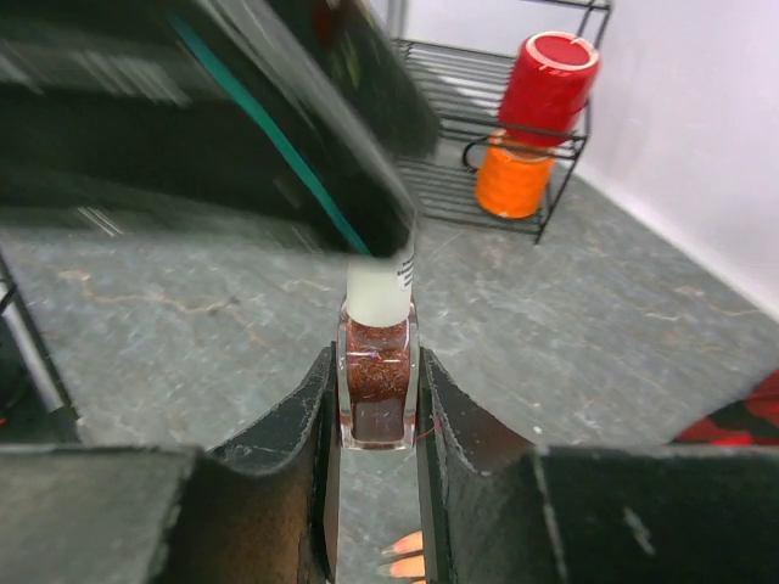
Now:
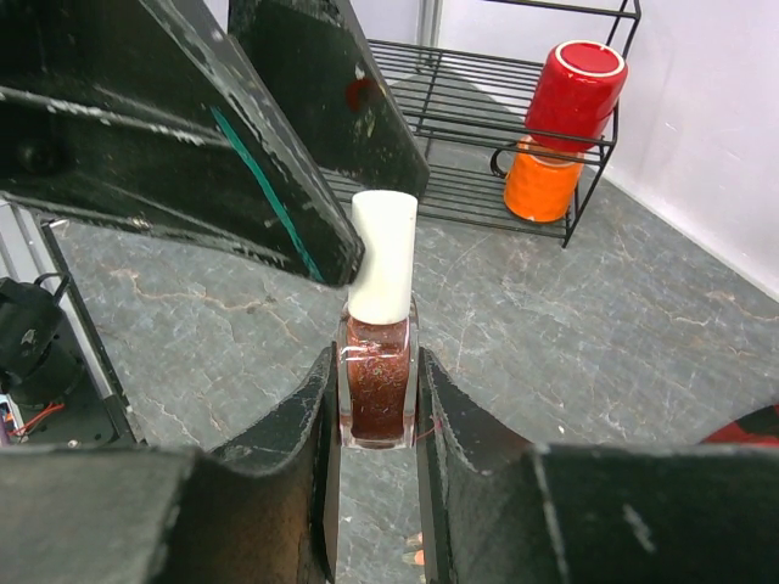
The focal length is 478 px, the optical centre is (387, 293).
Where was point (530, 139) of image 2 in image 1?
[502, 133]
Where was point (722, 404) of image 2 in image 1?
[693, 399]
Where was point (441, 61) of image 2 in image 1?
[409, 53]
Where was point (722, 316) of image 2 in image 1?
[691, 312]
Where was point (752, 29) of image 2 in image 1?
[718, 26]
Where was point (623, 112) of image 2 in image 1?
[594, 107]
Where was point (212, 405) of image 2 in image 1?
[171, 415]
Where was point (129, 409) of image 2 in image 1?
[80, 422]
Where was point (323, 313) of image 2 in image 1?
[290, 314]
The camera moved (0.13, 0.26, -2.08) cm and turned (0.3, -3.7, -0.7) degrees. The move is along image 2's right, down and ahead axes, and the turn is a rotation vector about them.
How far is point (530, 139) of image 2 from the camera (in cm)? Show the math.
In image 1: (502, 133)
Lens distortion: small
With the camera's turn undone = (502, 133) rotated by (-0.3, 3.7, 0.7) degrees = (537, 135)
Parallax in x = 537 - 530 = 7 px, too small to triangulate
Estimated depth ≈ 55.5 cm
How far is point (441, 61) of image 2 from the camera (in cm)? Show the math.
In image 1: (409, 53)
Lens distortion: small
With the camera's turn undone = (409, 53) rotated by (-0.3, 3.7, 0.7) degrees = (443, 55)
Parallax in y = 55 - 61 = -6 px, too small to triangulate
Estimated depth ≈ 85.1 cm
